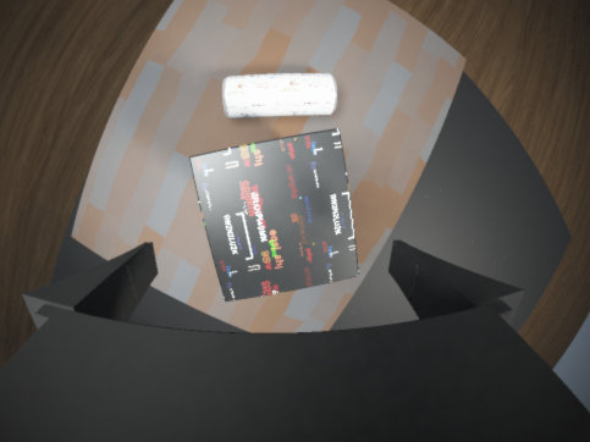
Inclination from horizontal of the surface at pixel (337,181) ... 0 degrees
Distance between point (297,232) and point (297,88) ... 21.4 cm
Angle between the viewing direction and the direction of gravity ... 15 degrees
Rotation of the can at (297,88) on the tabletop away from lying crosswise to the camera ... 2 degrees
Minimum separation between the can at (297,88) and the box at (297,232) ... 3.4 cm
